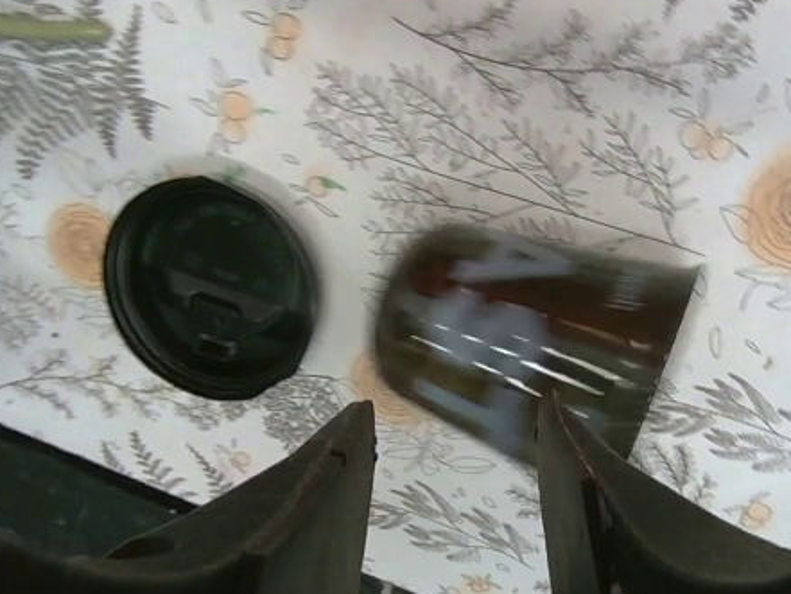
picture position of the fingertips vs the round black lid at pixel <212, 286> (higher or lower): lower
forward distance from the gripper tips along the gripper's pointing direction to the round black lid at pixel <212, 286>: 12 centimeters
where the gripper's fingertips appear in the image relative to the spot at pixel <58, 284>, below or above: below
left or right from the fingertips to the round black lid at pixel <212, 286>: left
